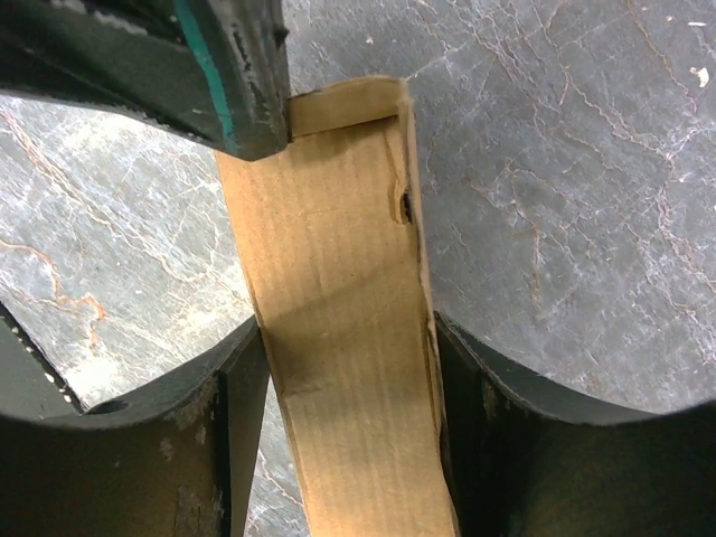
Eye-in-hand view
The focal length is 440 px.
**how far away is the spot at pixel (x=476, y=351) from the camera in this shot
(Unit: centimetres)**
Around 10.7cm

**quick q: the spot at pixel (x=517, y=213) under 14cm from the cam?**
No

**Of the spot at pixel (x=650, y=159) and the spot at pixel (x=370, y=503), which sits deeper in the scene?**
The spot at pixel (x=650, y=159)

